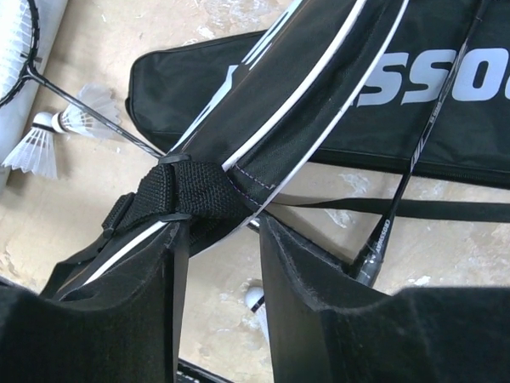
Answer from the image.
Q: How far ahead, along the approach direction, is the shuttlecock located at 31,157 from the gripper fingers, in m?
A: ~0.211 m
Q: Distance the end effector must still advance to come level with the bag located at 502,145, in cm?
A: ~16.3 cm
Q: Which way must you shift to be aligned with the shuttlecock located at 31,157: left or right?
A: left
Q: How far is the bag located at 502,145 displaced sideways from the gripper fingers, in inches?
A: 10.3 in right
